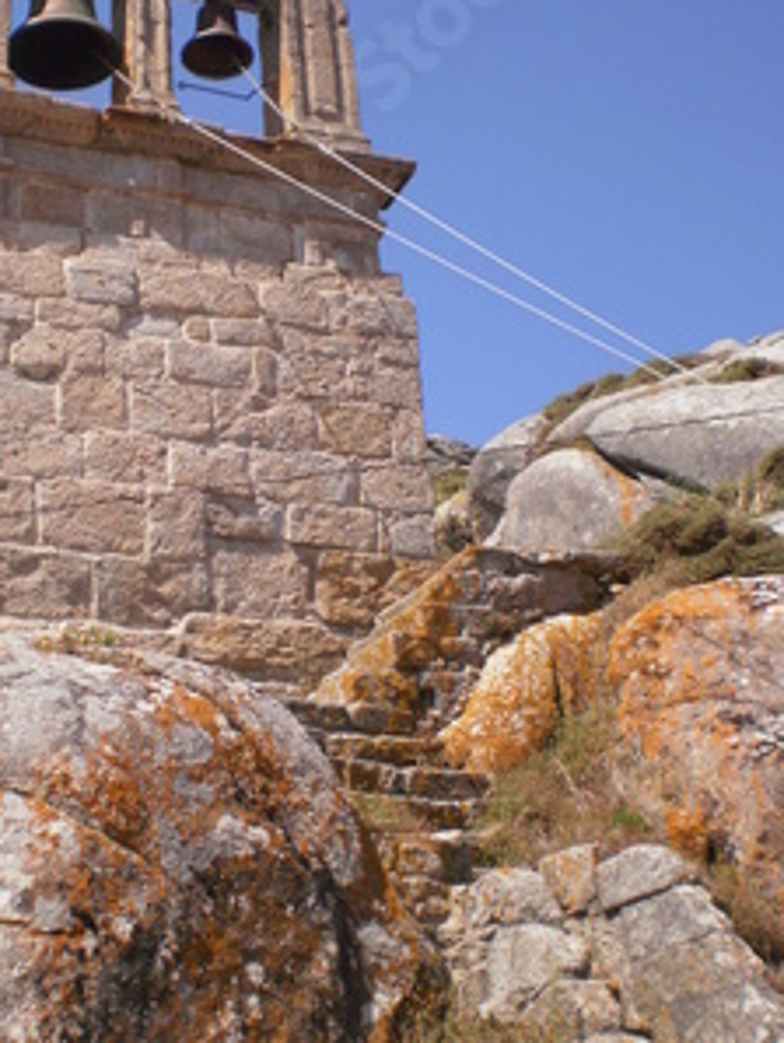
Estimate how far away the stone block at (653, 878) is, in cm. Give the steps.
Edges: (597, 902), (695, 866)
Physical size ~ 34.4 cm
Size in the image = sqrt((695 - 597)**2 + (902 - 866)**2) = 104 px
Focal length ~ 1500 px
Depth = focal length * physical size / size in the image = 1500 * 34.4 / 104 = 496.2 cm
